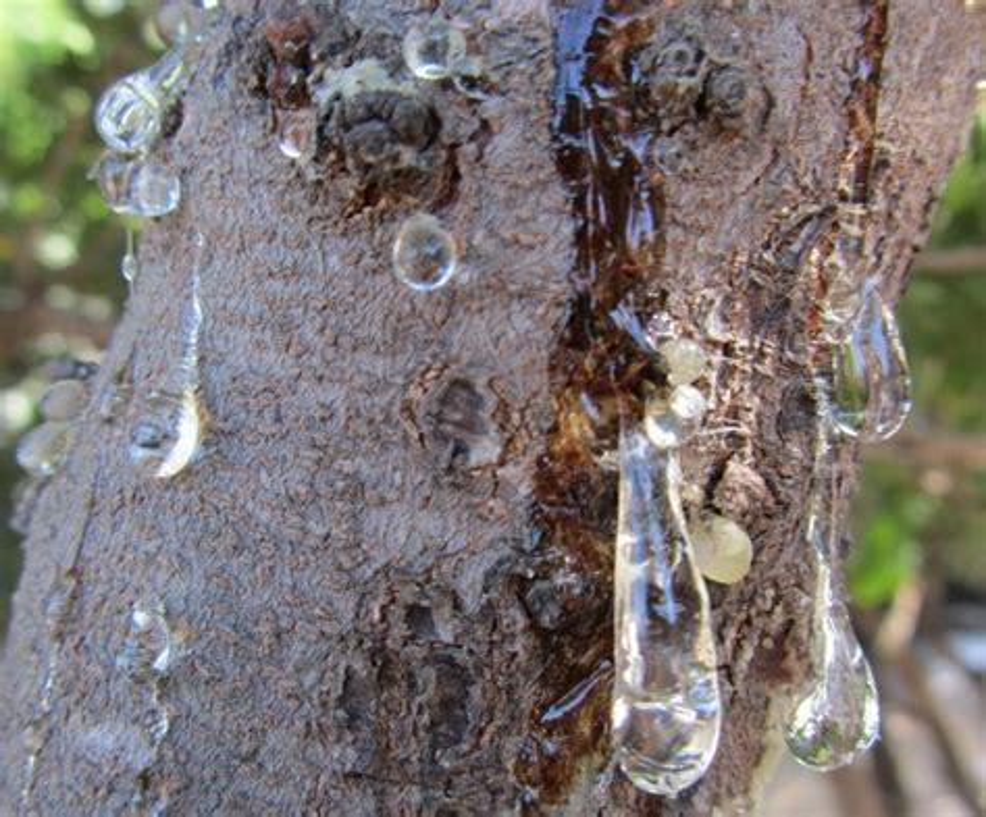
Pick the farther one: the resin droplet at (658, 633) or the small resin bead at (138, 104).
small resin bead
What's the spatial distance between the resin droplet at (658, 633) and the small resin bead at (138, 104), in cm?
6
